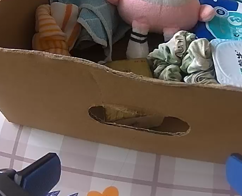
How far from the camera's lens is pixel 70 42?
274 millimetres

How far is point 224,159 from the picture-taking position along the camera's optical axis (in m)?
0.227

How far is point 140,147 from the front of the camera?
240 mm

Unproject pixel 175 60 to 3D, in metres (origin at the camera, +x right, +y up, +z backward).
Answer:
(0.054, 0.037, -0.254)

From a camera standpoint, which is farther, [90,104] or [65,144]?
[65,144]

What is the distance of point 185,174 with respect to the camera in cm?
23.4

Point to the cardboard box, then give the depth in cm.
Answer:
(211, 115), 17.4 cm

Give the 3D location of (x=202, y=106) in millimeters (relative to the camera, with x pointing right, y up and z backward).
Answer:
(53, -5, -167)

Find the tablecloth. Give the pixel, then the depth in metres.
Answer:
[141,171], 0.239 metres

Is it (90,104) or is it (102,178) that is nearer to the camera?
(90,104)

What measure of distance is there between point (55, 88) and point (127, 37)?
0.501ft

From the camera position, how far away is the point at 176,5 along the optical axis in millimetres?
274

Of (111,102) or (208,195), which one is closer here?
(111,102)

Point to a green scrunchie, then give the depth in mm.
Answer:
(180, 60), 253 mm

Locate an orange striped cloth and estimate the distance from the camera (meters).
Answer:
(53, 27), 0.251 meters

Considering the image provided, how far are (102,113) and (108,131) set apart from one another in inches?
0.66

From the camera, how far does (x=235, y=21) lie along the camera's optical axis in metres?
0.297

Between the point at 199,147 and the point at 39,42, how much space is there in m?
0.183

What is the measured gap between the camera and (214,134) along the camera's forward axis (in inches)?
7.59

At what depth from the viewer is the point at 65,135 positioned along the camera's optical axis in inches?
10.23

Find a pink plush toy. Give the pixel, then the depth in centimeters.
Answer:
(162,2), 27.2 centimeters

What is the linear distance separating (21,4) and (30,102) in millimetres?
100
